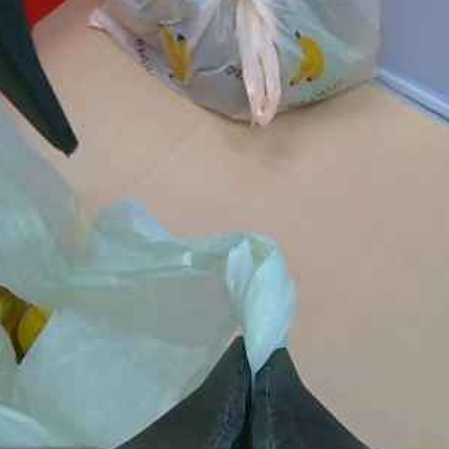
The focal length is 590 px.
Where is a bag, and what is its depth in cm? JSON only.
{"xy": [249, 8], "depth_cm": 52.4}
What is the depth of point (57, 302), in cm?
23.6
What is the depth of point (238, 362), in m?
0.12
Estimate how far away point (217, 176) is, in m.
0.54
